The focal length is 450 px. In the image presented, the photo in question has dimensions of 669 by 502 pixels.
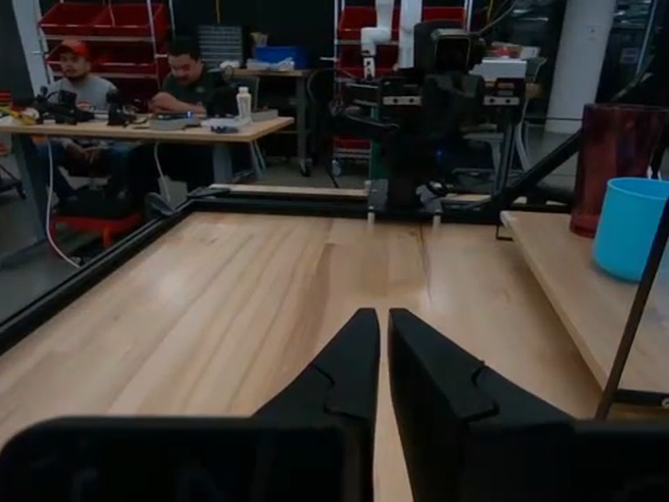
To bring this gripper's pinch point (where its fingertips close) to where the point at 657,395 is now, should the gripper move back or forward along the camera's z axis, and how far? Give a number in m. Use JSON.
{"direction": "forward", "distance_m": 0.190}

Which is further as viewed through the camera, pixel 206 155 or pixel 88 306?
pixel 206 155

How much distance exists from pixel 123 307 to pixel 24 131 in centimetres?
234.6

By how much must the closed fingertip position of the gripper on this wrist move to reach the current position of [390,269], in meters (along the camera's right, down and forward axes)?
(0.058, 0.004, 0.461)

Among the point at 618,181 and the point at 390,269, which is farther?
the point at 390,269

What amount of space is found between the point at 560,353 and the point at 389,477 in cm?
21.4

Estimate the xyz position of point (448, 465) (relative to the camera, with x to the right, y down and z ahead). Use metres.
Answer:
(0.017, 0.032, 0.066)

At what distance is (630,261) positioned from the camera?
43.6 cm

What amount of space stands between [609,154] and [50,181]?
9.758 feet

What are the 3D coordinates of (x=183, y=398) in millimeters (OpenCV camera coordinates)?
(-118, 115, 355)

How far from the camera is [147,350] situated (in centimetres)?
41.4

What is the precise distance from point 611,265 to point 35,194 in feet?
10.268

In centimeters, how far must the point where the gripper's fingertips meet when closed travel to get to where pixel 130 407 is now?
30.9

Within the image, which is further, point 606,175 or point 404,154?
point 404,154

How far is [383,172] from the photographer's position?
772 millimetres

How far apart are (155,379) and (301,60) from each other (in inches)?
191.34

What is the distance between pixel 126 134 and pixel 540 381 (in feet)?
7.344

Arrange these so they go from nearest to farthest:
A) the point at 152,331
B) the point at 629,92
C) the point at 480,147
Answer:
1. the point at 152,331
2. the point at 629,92
3. the point at 480,147

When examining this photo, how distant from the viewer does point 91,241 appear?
289.0cm

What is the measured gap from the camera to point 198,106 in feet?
8.769

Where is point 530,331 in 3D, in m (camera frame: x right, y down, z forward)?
(0.193, 0.079, 0.437)

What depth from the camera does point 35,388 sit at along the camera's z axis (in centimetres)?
36.6

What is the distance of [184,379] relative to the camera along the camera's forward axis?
37.7 centimetres

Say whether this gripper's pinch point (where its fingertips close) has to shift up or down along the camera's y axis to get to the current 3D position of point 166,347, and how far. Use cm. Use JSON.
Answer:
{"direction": "down", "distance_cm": 6.9}

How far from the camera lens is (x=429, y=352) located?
0.080 metres

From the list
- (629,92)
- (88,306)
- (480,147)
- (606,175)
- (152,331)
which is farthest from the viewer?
(480,147)

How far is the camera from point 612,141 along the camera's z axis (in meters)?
0.526
